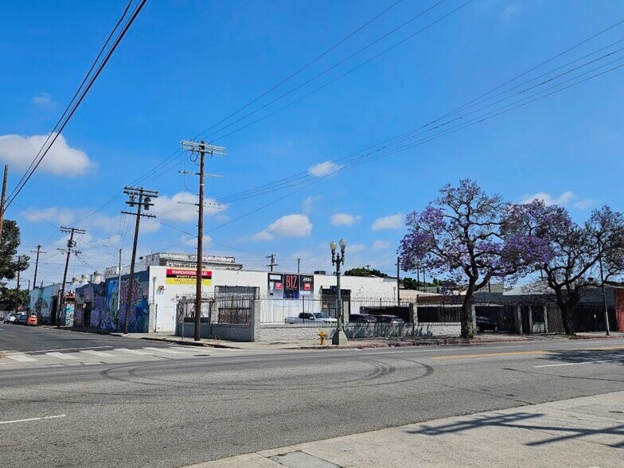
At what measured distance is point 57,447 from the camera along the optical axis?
634cm

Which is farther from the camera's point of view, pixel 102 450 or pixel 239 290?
pixel 239 290

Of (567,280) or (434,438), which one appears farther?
(567,280)

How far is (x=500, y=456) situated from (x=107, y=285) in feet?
183

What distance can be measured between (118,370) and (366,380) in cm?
710

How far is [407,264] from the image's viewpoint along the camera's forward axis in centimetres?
3240

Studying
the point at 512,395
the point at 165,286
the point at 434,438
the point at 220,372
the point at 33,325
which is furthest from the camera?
the point at 33,325

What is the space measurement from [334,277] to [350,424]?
168 ft

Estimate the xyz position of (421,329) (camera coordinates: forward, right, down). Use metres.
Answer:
(36.02, 7.63, 6.64)

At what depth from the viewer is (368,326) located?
33715 millimetres

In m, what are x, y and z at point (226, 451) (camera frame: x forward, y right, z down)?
(6.27, -1.04, 2.64)

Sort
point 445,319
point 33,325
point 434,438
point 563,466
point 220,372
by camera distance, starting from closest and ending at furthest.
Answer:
point 563,466 → point 434,438 → point 220,372 → point 445,319 → point 33,325

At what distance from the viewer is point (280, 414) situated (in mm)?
8422

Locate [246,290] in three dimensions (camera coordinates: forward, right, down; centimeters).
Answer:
(5241, -666, 578)

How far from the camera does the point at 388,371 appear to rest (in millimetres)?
14170

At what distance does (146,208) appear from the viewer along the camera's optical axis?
142ft

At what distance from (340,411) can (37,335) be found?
37104 mm

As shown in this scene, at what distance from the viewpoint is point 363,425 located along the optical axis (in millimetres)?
7768

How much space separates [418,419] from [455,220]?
83.5 ft

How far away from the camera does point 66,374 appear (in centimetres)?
1364

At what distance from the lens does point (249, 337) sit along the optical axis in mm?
30439

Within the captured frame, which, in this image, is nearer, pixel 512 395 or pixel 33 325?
pixel 512 395

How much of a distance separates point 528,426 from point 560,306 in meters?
36.6
